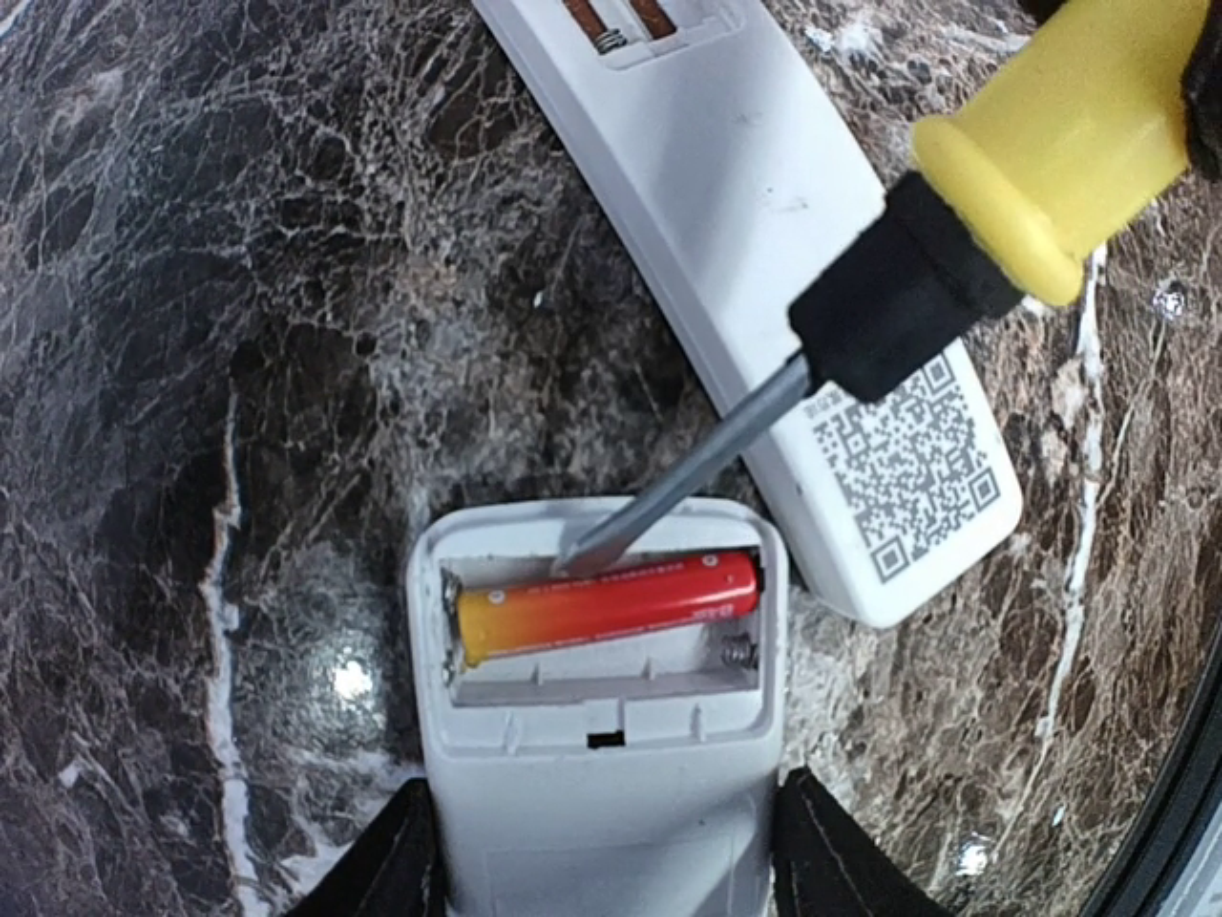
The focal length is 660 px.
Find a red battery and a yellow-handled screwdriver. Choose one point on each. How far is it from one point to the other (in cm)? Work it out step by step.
Red battery: pixel (701, 587), depth ≈ 8.9 cm
Yellow-handled screwdriver: pixel (1024, 180), depth ≈ 3.6 cm
Gap across the image ≈ 4.0 cm
Depth gap = 8.9 − 3.6 = 5.3 cm
Distance = √(gap across the image² + depth gap²) = √(4.0² + 5.3²) = 6.6 cm
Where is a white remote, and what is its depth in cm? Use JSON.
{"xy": [728, 172], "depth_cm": 8.1}
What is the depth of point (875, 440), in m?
0.084
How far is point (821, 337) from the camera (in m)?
0.052
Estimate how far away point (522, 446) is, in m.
0.100
